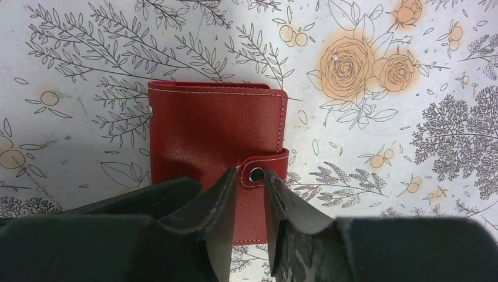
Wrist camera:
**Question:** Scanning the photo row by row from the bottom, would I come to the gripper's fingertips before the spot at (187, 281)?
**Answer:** No.

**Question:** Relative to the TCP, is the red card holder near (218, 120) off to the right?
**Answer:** No.

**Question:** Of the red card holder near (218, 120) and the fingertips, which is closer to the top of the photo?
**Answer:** The red card holder near (218, 120).

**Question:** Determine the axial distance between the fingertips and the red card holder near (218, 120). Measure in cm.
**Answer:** ~2.0 cm.

